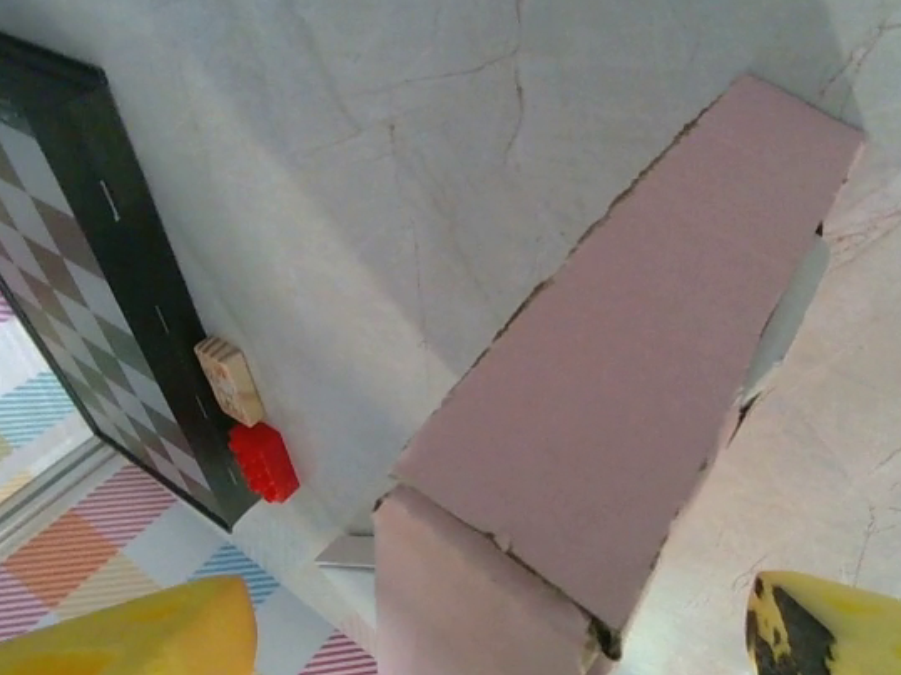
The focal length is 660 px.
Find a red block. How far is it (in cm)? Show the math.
Pixel: (258, 448)
Edges: (243, 471), (287, 450)
Span in the image = sqrt((287 - 243)^2 + (471 - 450)^2) = 49 px
Real span: about 3.5 cm
Distance from the camera = focal length * real span / span in the image = 660 * 3.5 / 49 = 47.1 cm
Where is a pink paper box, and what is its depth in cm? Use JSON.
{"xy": [552, 473], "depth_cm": 9.0}
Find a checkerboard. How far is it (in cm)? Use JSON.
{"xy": [14, 206], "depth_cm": 35.3}
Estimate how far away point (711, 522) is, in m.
0.252
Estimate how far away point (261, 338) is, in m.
0.375
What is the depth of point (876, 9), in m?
0.129
